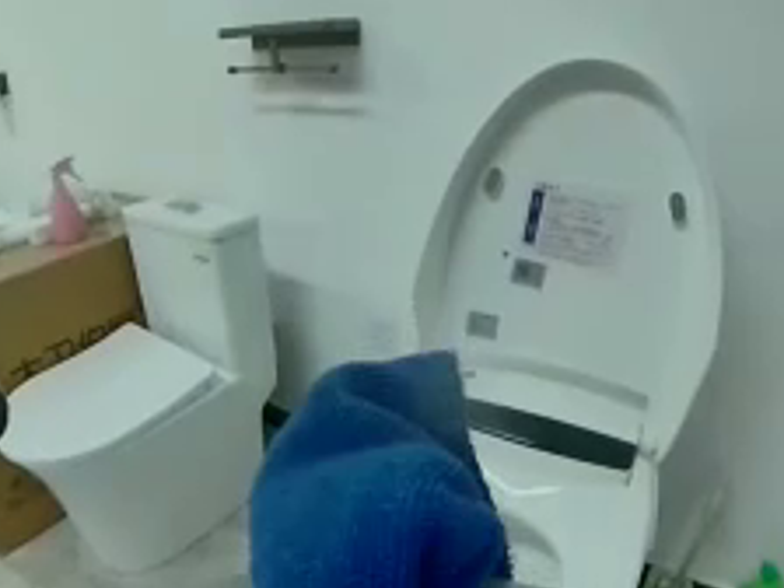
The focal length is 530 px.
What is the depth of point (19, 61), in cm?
172.8
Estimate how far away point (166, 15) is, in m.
1.189
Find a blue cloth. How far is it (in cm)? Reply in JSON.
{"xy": [379, 544], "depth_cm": 7.5}
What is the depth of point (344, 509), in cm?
7.8
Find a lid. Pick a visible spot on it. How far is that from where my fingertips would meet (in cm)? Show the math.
Where the fingertips would meet: pixel (354, 570), depth ≈ 10.7 cm
Lid: pixel (575, 264), depth ≈ 75.7 cm
Ahead = object depth - fingertip depth = 75.7 - 10.7 = 65.0 cm
Right of the fingertips ≈ 28.7 cm
Down from the fingertips ≈ -13.8 cm
Distance = √(ahead² + right² + down²) = √(65.0² + 28.7² + (-13.8)²) = 72.4 cm
